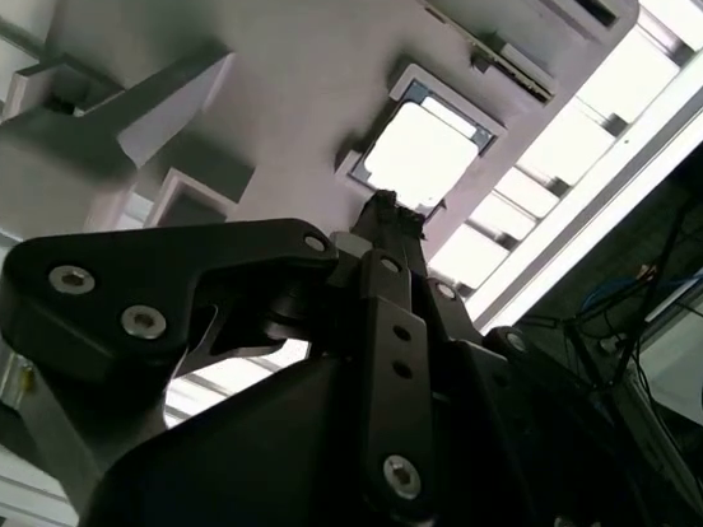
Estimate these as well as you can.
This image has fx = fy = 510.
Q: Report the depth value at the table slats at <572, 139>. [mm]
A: 255 millimeters
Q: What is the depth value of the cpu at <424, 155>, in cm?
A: 23.9 centimeters
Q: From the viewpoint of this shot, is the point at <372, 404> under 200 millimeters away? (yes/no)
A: Yes
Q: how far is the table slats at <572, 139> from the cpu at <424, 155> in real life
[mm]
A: 80 millimeters
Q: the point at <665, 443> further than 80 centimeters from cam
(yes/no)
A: Yes
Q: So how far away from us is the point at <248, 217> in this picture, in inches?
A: 10.8 inches
